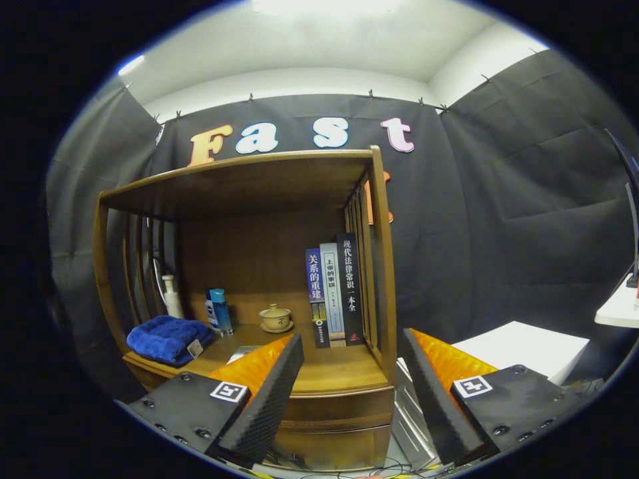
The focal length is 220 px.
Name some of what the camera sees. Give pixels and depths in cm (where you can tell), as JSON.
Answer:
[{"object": "white table", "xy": [622, 309]}, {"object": "folded blue towel", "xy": [166, 338]}, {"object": "blue bottle", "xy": [219, 311], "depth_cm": 52.5}, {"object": "white bottle", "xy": [172, 297], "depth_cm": 51.2}, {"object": "metal case", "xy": [409, 412]}, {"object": "wooden cabinet", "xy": [333, 406], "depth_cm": 25.4}]

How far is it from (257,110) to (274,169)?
1357 mm

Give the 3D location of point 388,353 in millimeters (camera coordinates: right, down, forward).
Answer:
(95, 192, 267)

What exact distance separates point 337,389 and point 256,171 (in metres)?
0.434

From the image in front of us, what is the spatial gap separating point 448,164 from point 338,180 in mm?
1225

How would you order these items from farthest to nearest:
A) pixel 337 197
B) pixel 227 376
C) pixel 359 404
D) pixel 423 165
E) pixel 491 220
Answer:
pixel 423 165, pixel 491 220, pixel 337 197, pixel 359 404, pixel 227 376

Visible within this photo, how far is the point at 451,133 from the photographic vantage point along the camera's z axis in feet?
4.121

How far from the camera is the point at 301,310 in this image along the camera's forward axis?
2.068 feet

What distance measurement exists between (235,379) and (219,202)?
19.76 inches

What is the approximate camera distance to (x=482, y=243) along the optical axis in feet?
3.371

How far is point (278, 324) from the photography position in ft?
1.769

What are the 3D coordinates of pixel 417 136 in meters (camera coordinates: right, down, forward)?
(0.648, -0.843, 1.249)

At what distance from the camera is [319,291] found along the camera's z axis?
1.429 feet

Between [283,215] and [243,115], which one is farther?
[243,115]

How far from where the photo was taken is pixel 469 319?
106.7 centimetres

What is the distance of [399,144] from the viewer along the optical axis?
4.052ft

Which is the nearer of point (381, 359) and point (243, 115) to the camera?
point (381, 359)

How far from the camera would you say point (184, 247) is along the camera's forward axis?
2.139ft
